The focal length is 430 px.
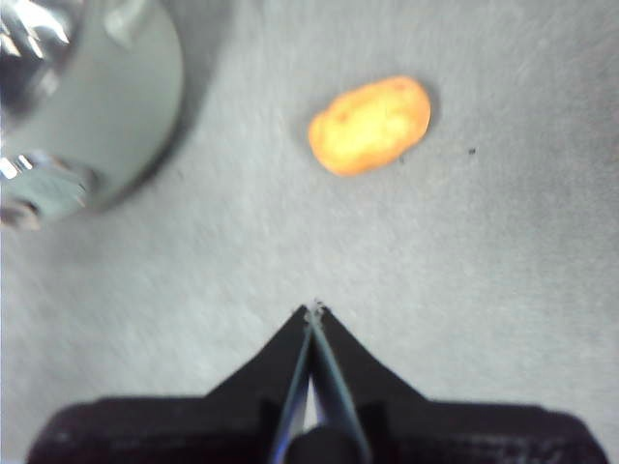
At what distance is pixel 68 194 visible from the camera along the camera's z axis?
335 millimetres

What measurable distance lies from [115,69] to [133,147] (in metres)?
0.063

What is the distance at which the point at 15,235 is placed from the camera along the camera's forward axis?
1.404ft

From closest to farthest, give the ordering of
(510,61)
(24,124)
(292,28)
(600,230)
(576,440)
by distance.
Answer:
(576,440)
(24,124)
(600,230)
(510,61)
(292,28)

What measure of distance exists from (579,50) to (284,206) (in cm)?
25.9

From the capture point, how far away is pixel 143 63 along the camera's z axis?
0.334 meters

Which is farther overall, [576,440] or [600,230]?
[600,230]

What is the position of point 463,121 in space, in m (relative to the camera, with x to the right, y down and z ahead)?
(0.116, -0.087, 0.346)

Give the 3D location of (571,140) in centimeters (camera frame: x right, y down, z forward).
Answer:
(18.7, -6.6, 32.3)

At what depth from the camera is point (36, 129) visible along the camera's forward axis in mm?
288

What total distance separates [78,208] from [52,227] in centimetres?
8.5

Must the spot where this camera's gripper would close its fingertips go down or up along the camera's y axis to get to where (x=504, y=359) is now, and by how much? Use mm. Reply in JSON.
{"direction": "down", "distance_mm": 64}

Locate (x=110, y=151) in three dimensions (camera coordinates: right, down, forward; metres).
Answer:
(-0.159, -0.061, 0.338)

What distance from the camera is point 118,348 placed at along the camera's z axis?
0.378 m

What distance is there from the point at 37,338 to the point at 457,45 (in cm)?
44.9

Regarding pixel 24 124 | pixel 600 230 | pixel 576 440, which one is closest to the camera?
pixel 576 440

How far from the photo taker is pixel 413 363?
320 mm

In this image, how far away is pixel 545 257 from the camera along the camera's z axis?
31.3 cm

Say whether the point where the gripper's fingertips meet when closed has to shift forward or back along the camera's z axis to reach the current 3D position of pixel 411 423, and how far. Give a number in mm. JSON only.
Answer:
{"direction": "back", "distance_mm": 79}

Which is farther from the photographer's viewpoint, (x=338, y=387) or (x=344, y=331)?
(x=344, y=331)

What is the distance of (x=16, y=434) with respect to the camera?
0.385 metres

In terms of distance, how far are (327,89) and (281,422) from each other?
34.3 centimetres

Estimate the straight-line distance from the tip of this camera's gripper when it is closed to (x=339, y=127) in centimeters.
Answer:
20.7

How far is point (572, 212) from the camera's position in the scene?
314 millimetres

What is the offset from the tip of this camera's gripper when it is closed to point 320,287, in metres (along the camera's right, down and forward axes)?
(0.003, 0.020, 0.214)

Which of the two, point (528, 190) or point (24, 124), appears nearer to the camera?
point (24, 124)

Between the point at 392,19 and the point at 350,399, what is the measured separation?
37.2cm
